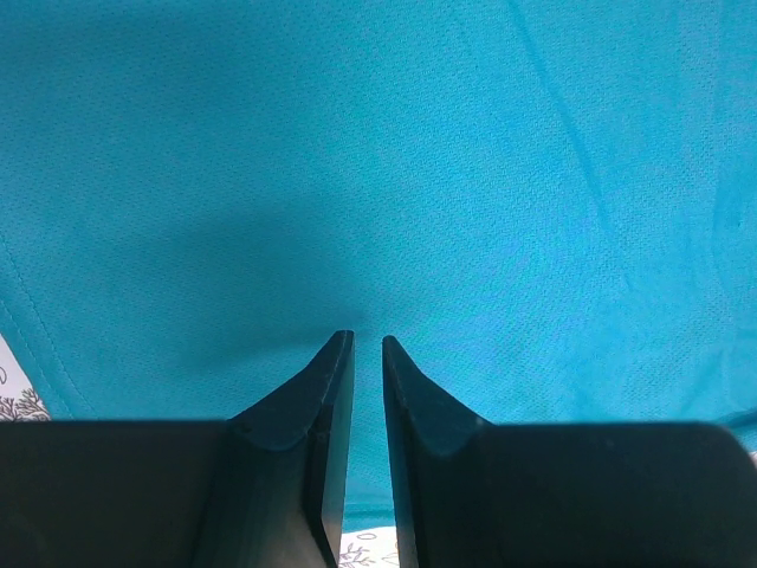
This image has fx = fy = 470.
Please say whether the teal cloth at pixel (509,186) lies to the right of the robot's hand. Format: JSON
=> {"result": true}
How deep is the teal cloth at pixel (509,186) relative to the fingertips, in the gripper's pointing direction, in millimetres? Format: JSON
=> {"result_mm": 38}
